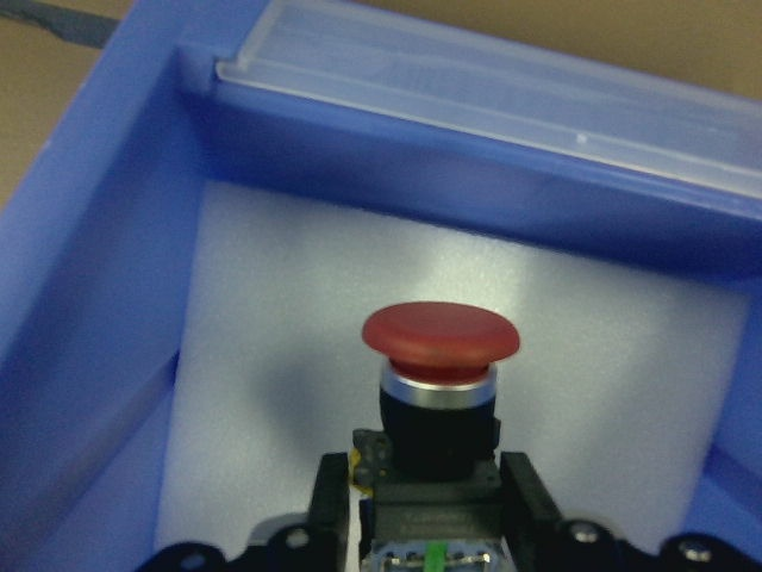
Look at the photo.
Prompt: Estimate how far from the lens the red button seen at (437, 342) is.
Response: 5.0 in.

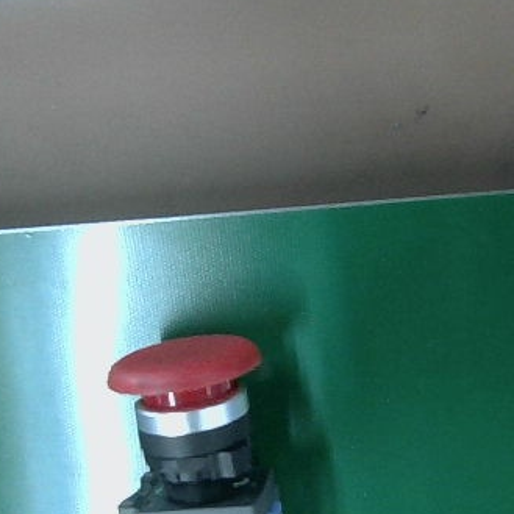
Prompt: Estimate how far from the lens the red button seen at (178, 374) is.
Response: 7.0 in.

